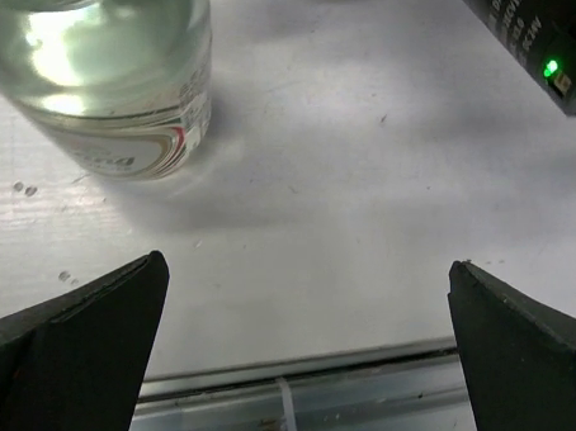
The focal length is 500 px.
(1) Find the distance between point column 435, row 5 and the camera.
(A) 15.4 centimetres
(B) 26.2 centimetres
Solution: (B)
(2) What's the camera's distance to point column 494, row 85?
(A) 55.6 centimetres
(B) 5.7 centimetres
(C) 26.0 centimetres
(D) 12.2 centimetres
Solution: (C)
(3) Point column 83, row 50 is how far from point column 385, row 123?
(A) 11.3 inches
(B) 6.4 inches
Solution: (B)
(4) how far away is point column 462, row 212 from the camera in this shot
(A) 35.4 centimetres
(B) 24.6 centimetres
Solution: (B)
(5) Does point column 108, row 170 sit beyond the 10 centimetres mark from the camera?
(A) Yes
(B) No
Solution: (A)
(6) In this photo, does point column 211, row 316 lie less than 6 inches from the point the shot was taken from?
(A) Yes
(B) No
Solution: (B)
